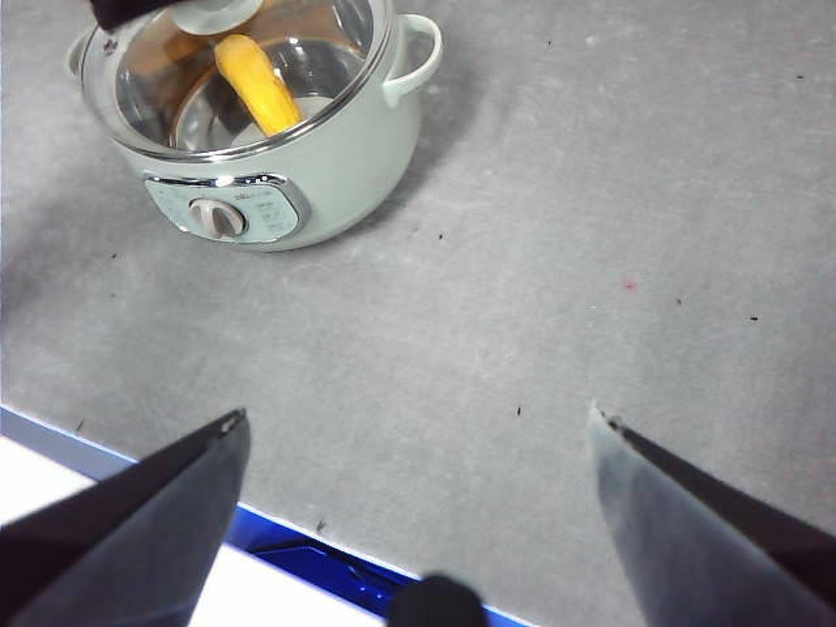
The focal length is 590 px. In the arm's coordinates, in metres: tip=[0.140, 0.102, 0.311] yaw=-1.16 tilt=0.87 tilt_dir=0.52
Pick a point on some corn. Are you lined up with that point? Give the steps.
Corn: pixel (257, 84)
Where the gripper would land if it went straight down: (484, 572)
Gap right in the picture ≈ -0.165 m
Gap up in the picture ≈ 0.355 m
Picture right, in the arm's axes = (cos(yaw), sin(yaw)) = (cos(-1.16), sin(-1.16)) = (0.399, -0.917)
Picture up, in the arm's axes = (-sin(yaw), cos(yaw)) = (0.917, 0.399)
Move = gap right × picture right + gap up × picture up = -0.165 × (0.399, -0.917) + 0.355 × (0.917, 0.399) = (0.260, 0.293) m
Goal = tip + move = (0.140, 0.102) + (0.260, 0.293) = (0.400, 0.395) m
Length of the move = √(0.260² + 0.293²) = 0.392 m
Lined up (within 0.02 m)? 0.392 ≥ 0.02, so no
